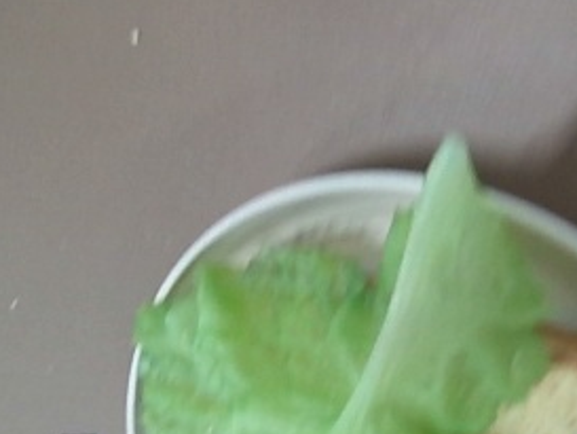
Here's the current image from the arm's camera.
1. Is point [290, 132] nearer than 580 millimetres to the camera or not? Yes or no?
Yes.
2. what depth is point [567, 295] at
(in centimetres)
21.0
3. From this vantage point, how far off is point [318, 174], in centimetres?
25.8
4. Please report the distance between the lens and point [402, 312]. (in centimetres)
19.0
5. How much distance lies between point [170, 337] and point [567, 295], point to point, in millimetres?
116
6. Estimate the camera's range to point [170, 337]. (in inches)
9.9
